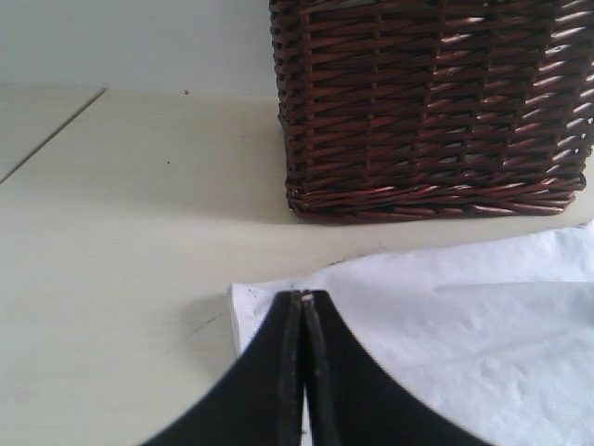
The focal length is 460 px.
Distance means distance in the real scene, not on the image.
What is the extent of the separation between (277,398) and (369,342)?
0.256 metres

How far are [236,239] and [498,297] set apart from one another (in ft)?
0.714

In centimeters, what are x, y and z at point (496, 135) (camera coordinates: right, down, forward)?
(16.5, -5.5, 37.8)

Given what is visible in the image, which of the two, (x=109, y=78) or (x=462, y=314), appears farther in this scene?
(x=109, y=78)

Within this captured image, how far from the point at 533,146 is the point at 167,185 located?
34.7 cm

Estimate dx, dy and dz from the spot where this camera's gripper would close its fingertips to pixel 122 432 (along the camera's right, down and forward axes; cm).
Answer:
(-10.1, 10.0, 14.5)

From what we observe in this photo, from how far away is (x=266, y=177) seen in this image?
48.9 centimetres

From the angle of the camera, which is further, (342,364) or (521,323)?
(521,323)

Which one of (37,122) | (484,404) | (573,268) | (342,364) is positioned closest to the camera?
(342,364)

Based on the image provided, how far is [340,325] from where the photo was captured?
96mm

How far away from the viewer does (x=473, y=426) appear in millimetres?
265

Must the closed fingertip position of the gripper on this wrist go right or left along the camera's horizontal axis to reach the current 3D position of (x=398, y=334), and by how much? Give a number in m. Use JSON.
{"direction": "right", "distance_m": 0.070}

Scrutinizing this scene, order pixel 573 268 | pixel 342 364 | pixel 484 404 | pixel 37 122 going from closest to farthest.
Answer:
pixel 342 364
pixel 484 404
pixel 573 268
pixel 37 122

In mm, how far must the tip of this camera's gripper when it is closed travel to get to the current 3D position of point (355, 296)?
234

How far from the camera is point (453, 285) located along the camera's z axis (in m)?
0.357

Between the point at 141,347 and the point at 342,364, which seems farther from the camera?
the point at 141,347

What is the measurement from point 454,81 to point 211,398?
0.325 metres

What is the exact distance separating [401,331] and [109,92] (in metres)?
0.561

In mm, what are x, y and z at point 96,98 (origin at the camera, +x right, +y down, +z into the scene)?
(-287, -151, 666)

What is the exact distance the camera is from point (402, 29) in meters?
0.319

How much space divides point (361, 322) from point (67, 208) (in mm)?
302

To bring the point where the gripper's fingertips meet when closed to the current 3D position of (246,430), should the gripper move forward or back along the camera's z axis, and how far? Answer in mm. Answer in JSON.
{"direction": "back", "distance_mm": 58}

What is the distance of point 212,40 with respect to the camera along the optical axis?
626 mm

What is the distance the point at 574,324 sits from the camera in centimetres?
32.6

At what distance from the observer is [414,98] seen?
34.9cm

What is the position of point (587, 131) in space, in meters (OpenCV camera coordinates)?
(0.248, -0.060, 0.393)

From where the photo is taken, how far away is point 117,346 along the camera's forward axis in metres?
0.314
